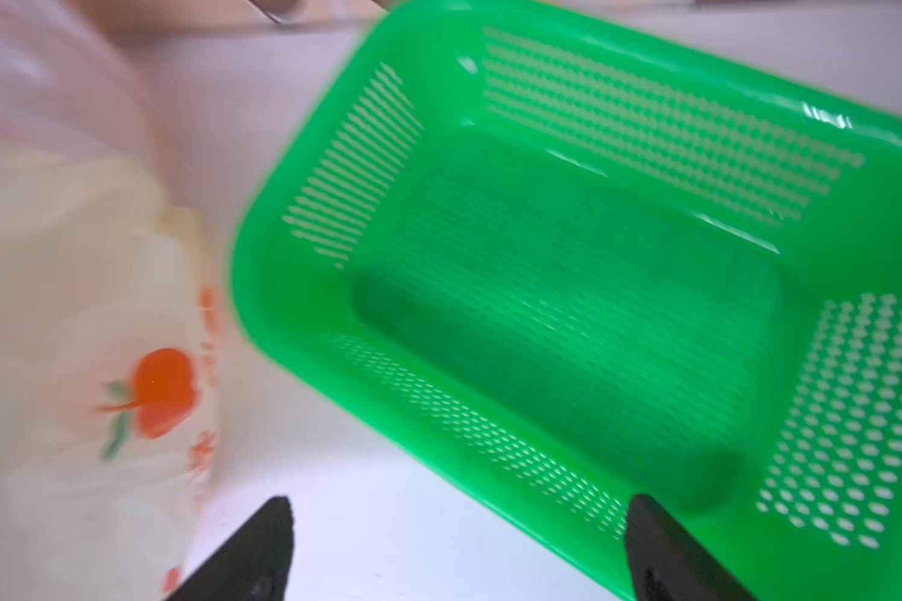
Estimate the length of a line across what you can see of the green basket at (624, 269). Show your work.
Actual span ≈ 26.9 cm
Opposite edges: (549, 547), (710, 55)
Span in the image = √((710 − 549)² + (547 − 55)²) = 518 px
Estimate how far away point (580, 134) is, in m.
0.318
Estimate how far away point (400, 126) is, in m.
0.337
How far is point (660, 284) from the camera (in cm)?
30.1
